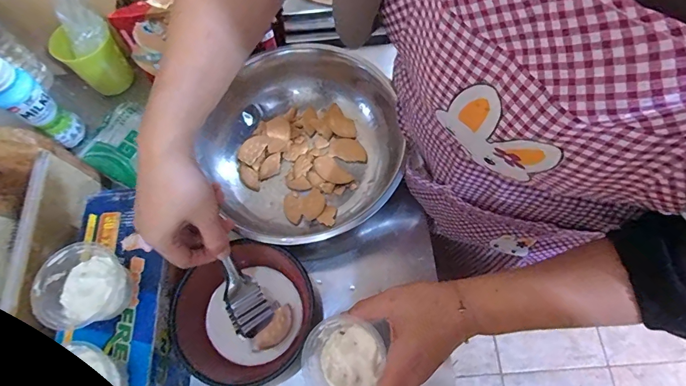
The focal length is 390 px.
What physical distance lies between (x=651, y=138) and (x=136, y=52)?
54.2 cm

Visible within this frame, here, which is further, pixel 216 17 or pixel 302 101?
pixel 302 101

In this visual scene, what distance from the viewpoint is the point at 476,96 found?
0.20 meters

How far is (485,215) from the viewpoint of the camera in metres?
0.39

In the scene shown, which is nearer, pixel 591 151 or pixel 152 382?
pixel 591 151

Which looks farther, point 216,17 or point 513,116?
point 216,17

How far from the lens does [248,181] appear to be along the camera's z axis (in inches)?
20.54

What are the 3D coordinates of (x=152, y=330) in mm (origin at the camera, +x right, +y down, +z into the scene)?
(-178, 128, 364)

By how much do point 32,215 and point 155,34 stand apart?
250mm

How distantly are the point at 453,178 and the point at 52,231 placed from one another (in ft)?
1.39

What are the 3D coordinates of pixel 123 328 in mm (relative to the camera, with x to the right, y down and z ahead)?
(-207, 128, 369)

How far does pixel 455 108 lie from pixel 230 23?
19.2cm

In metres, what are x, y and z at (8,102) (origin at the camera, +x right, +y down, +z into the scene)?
(-0.394, -0.106, 0.460)

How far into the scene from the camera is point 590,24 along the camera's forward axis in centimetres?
13.8

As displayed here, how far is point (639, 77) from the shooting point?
13.5 cm

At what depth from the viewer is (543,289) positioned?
0.30 metres

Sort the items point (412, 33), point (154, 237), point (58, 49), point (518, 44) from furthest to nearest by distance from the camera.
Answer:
point (58, 49) > point (154, 237) > point (412, 33) > point (518, 44)

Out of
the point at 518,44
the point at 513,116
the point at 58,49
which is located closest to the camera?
the point at 518,44

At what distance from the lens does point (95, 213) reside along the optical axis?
0.41m

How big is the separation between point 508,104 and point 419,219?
1.034 feet

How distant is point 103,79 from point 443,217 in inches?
19.89

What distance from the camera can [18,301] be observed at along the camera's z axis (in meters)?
0.38

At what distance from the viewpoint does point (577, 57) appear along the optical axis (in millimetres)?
148
